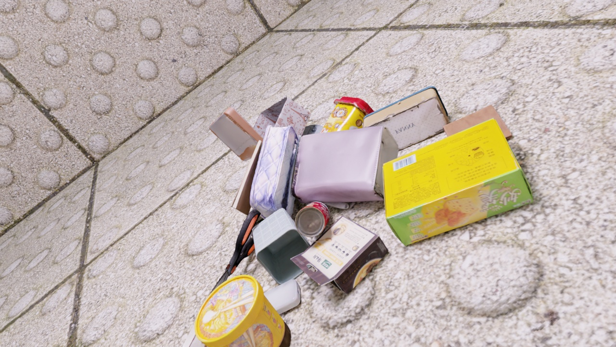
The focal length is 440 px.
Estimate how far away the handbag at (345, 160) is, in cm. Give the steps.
Edges: (297, 156), (397, 156)
Actual size ≈ 20.2 cm
Size in the image = 397 - 297 = 100 px
Distance from the camera = focal length × actual size / size in the image = 440 × 20.2 / 100 = 88.9 cm
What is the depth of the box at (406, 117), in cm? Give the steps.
Edges: (363, 126), (438, 92)
Actual size ≈ 17.2 cm
Size in the image = √((438 - 363)² + (126 - 92)²) = 82 px
Distance from the camera = focal length × actual size / size in the image = 440 × 17.2 / 82 = 92.3 cm
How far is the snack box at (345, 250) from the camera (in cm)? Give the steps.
Edges: (316, 282), (369, 230)
Actual size ≈ 12.6 cm
Size in the image = √((369 - 316)² + (282 - 230)²) = 74 px
Distance from the camera = focal length × actual size / size in the image = 440 × 12.6 / 74 = 74.9 cm
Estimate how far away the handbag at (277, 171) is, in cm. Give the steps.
Edges: (274, 126), (268, 216)
Actual size ≈ 19.3 cm
Size in the image = √((274 - 268)² + (216 - 126)²) = 90 px
Distance from the camera = focal length × actual size / size in the image = 440 × 19.3 / 90 = 94.4 cm
